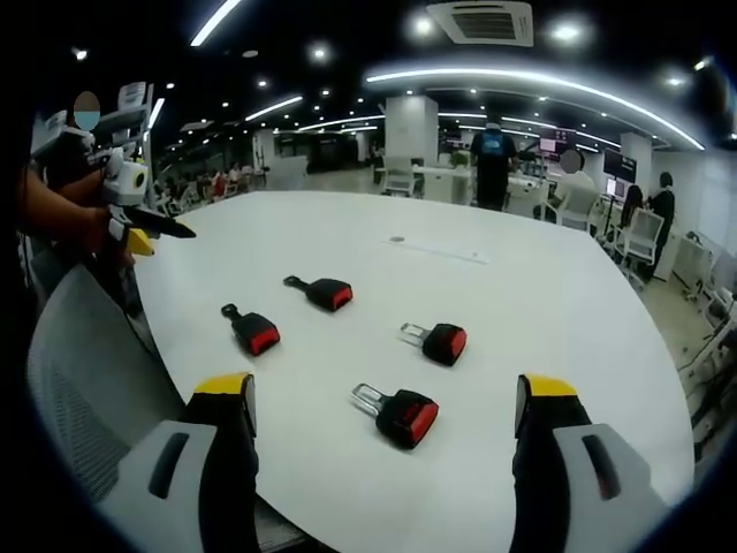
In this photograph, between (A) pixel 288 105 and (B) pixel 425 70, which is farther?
(A) pixel 288 105

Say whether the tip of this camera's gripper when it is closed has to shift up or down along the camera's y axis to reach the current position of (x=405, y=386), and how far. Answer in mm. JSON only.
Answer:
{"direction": "down", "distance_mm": 64}

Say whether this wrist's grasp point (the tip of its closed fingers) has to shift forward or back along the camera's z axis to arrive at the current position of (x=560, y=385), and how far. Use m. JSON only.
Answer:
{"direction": "back", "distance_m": 0.067}

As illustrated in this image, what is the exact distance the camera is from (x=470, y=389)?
9.61 inches

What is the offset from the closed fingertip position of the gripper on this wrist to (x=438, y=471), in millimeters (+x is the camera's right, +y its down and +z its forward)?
(52, 114, 35)

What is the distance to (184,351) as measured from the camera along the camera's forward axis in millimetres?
282

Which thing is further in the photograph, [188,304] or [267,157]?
[267,157]

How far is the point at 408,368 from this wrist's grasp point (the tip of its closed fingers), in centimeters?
16.8

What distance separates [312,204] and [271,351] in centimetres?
107.3

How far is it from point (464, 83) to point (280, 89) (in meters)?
4.21

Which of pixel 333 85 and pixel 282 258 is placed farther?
pixel 333 85

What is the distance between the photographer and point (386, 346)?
0.32 metres

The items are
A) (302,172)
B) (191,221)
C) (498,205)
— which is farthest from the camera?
(498,205)

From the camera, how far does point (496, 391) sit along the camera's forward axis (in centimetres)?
23.6

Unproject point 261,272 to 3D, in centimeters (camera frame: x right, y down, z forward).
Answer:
(-26.2, -0.6, 52.3)

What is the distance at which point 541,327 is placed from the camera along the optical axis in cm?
32.9

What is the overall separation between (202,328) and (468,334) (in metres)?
0.43

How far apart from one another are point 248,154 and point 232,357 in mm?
7513

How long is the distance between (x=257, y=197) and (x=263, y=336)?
1.75m

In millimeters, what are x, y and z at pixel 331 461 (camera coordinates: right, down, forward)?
(-41, 170, 173)

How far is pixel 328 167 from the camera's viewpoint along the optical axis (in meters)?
6.01

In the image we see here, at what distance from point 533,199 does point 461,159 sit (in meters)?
1.22

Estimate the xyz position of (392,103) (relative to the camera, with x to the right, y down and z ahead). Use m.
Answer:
(0.371, -3.843, 4.481)

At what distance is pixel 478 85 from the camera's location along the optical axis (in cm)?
365.0

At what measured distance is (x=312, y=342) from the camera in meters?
0.32

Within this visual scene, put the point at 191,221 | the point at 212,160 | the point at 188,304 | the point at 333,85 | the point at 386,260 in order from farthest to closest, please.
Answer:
the point at 212,160
the point at 333,85
the point at 191,221
the point at 386,260
the point at 188,304

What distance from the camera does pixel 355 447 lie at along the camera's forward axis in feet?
0.62
